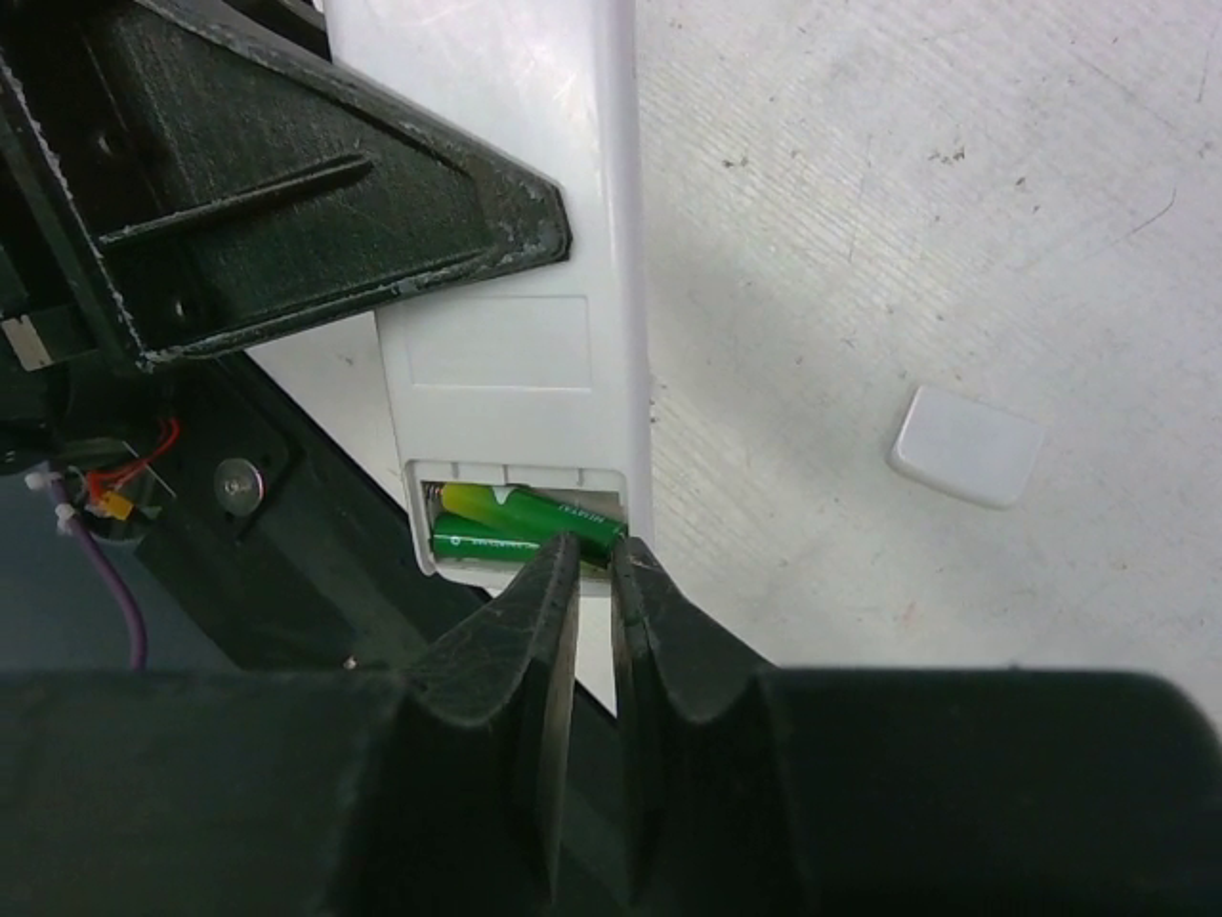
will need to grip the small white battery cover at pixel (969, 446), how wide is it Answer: 2.0 in, roughly.
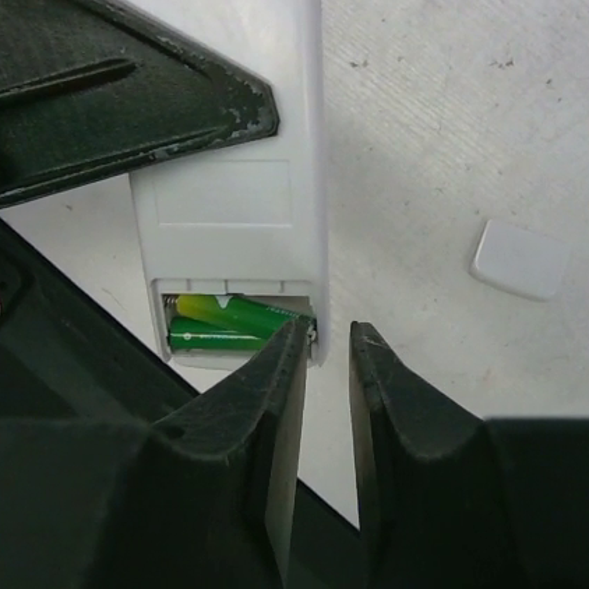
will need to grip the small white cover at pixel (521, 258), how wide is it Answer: 2.0 in, roughly.
